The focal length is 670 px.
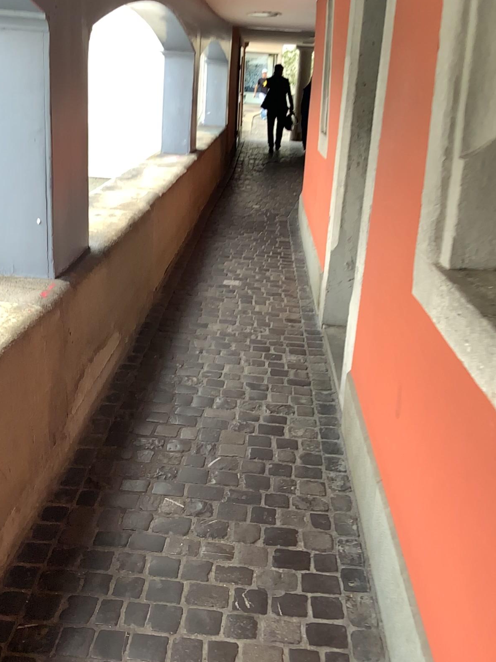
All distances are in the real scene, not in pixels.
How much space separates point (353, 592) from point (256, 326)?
206 centimetres

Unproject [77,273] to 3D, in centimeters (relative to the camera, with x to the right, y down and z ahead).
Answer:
(-64, -22, 248)

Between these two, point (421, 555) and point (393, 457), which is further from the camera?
point (393, 457)

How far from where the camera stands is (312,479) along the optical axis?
96.2 inches

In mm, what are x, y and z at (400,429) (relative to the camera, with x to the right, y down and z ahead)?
(415, 269, 1835)

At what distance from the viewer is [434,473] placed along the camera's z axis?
1.49 meters

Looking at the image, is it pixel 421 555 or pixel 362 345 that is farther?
pixel 362 345

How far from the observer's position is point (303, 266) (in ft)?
15.9

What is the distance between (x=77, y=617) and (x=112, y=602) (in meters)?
0.10

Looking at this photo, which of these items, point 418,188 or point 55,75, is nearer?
point 418,188

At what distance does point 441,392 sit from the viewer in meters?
1.49

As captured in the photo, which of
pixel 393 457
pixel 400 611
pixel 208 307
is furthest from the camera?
pixel 208 307

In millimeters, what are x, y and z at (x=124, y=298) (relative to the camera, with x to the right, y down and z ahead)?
(-602, -160, 3243)

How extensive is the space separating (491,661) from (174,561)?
1112 mm

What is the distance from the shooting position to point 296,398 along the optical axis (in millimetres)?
3019

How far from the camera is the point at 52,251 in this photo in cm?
237

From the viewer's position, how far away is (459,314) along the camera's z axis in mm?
1411

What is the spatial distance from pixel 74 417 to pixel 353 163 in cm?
199

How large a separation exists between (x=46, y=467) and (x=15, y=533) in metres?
0.25

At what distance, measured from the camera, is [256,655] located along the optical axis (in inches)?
66.5

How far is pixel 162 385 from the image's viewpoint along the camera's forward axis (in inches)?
120

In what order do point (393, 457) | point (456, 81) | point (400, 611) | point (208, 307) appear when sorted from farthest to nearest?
point (208, 307) → point (393, 457) → point (400, 611) → point (456, 81)

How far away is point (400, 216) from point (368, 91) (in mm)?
1518
